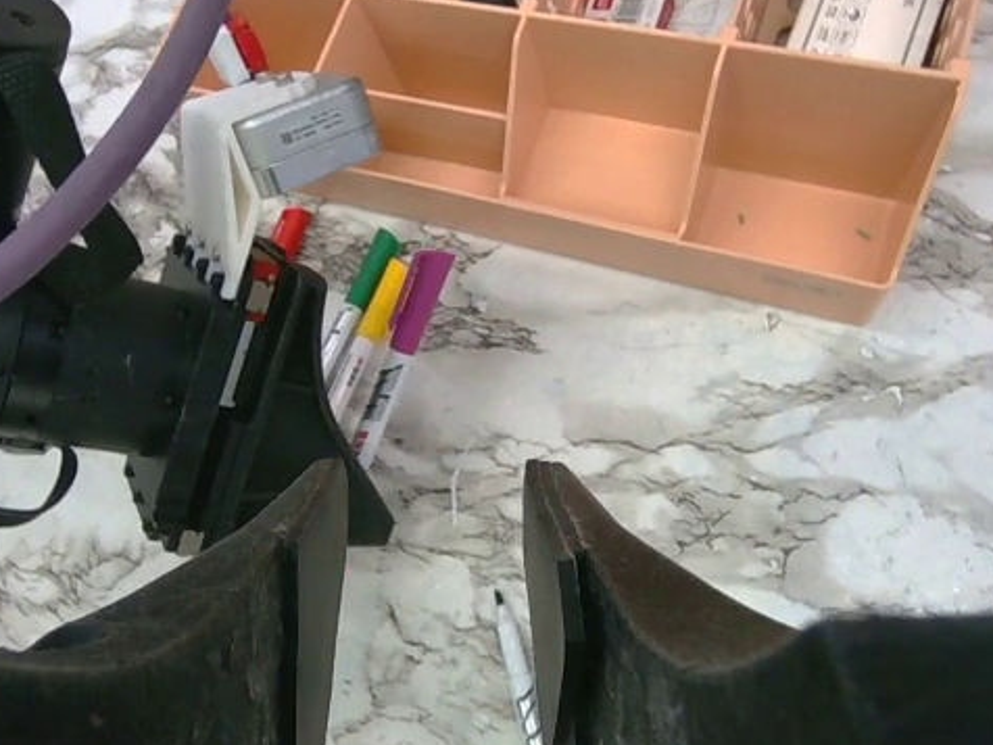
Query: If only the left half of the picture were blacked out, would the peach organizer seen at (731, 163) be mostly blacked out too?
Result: no
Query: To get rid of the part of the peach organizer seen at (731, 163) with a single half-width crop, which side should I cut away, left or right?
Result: right
